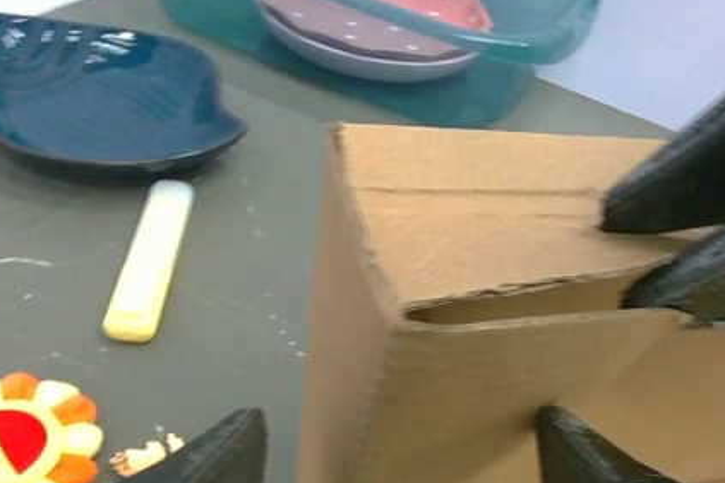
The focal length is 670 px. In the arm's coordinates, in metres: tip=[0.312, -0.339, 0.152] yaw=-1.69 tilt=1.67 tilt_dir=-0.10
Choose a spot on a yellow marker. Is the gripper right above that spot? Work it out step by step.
Yellow marker: pixel (134, 312)
Going straight down, the gripper lands at: (396, 424)
Gap right in the picture ≈ -0.112 m
Gap up in the picture ≈ 0.141 m
Picture right, in the arm's axes = (cos(yaw), sin(yaw)) = (cos(-1.69), sin(-1.69)) = (-0.119, -0.993)
Picture up, in the arm's axes = (-sin(yaw), cos(yaw)) = (0.993, -0.119)
Move = gap right · picture right + gap up · picture up = -0.112 · (-0.119, -0.993) + 0.141 · (0.993, -0.119) = (0.153, 0.094) m
Goal = tip + move = (0.312, -0.339) + (0.153, 0.094) = (0.465, -0.245) m
Distance to move = √(0.153² + 0.094²) = 0.180 m
Lined up (within 0.02 m)? 0.180 ≥ 0.02, so no
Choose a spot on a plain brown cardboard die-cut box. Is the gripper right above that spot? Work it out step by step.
Plain brown cardboard die-cut box: pixel (470, 278)
Going straight down, the gripper lands at: (396, 424)
Gap right in the picture ≈ 0.006 m
Gap up in the picture ≈ -0.002 m
Picture right, in the arm's axes = (cos(yaw), sin(yaw)) = (cos(-1.69), sin(-1.69)) = (-0.119, -0.993)
Picture up, in the arm's axes = (-sin(yaw), cos(yaw)) = (0.993, -0.119)
Move = gap right · picture right + gap up · picture up = 0.006 · (-0.119, -0.993) + (-0.002) · (0.993, -0.119) = (-0.003, -0.006) m
Goal = tip + move = (0.312, -0.339) + (-0.003, -0.006) = (0.309, -0.345) m
Distance to move = √((-0.003)² + (-0.006)²) = 0.007 m
Lined up (within 0.02 m)? 0.007 < 0.02, so yes
